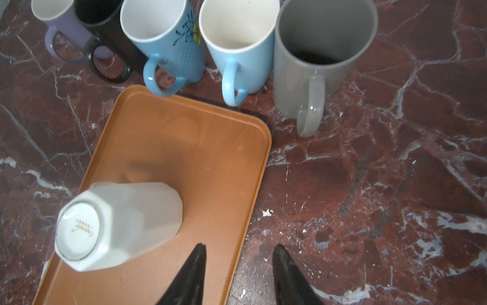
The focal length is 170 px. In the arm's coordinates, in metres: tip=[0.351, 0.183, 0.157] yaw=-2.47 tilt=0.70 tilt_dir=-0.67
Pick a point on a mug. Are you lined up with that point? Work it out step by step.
Mug: at (325, 31)
Going straight down, the gripper lands at: (255, 216)
Offset right in the picture ≈ 0.085 m
Offset up in the picture ≈ 0.185 m
Picture right, in the arm's axes = (cos(yaw), sin(yaw)) = (cos(-2.47), sin(-2.47)) = (-0.783, -0.622)
Picture up, in the arm's axes = (-sin(yaw), cos(yaw)) = (0.622, -0.783)
Move = offset right × picture right + offset up × picture up = 0.085 × (-0.783, -0.622) + 0.185 × (0.622, -0.783) = (0.049, -0.198) m
New position = tip + move = (0.351, 0.183) + (0.049, -0.198) = (0.400, -0.015) m
Length of the move = √(0.049² + (-0.198)²) = 0.204 m
Lined up (within 0.02 m)? 0.204 ≥ 0.02, so no
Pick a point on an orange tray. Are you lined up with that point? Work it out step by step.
Orange tray: at (186, 143)
Going straight down, the gripper lands at: (255, 216)
Offset right in the picture ≈ -0.104 m
Offset up in the picture ≈ 0.101 m
Picture right, in the arm's axes = (cos(yaw), sin(yaw)) = (cos(-2.47), sin(-2.47)) = (-0.783, -0.622)
Picture up, in the arm's axes = (-sin(yaw), cos(yaw)) = (0.622, -0.783)
Move = offset right × picture right + offset up × picture up = -0.104 × (-0.783, -0.622) + 0.101 × (0.622, -0.783) = (0.144, -0.014) m
New position = tip + move = (0.351, 0.183) + (0.144, -0.014) = (0.495, 0.169) m
Length of the move = √(0.144² + (-0.014)²) = 0.145 m
Lined up (within 0.02 m)? 0.145 ≥ 0.02, so no
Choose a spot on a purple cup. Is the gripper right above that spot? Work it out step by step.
Purple cup: at (66, 28)
Going straight down, the gripper lands at: (255, 216)
Offset right in the picture ≈ -0.271 m
Offset up in the picture ≈ 0.259 m
Picture right, in the arm's axes = (cos(yaw), sin(yaw)) = (cos(-2.47), sin(-2.47)) = (-0.783, -0.622)
Picture up, in the arm's axes = (-sin(yaw), cos(yaw)) = (0.622, -0.783)
Move = offset right × picture right + offset up × picture up = -0.271 × (-0.783, -0.622) + 0.259 × (0.622, -0.783) = (0.373, -0.034) m
New position = tip + move = (0.351, 0.183) + (0.373, -0.034) = (0.724, 0.149) m
Length of the move = √(0.373² + (-0.034)²) = 0.375 m
Lined up (within 0.02 m)? 0.375 ≥ 0.02, so no
